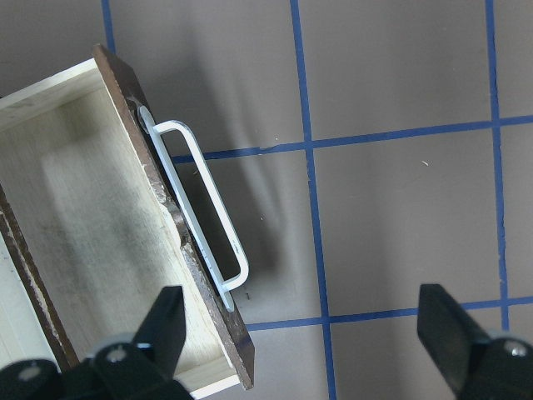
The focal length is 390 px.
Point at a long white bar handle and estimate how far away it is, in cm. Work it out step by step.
Location: (161, 128)
Edge pixels: (165, 121), (237, 286)
Size in pixels = sqrt((237 - 165)^2 + (286 - 121)^2) = 180 px
Physical size: about 16.4 cm
Distance = focal length * physical size / size in pixels = 390 * 16.4 / 180 = 35.5 cm
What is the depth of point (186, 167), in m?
0.51
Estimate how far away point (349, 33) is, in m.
0.48
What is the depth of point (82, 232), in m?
0.40
